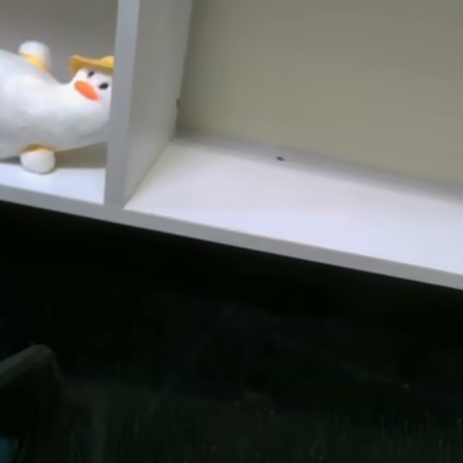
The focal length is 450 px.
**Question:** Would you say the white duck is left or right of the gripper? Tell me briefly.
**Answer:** Left!

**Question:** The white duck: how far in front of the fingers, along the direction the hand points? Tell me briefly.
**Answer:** I'd say 207 mm.

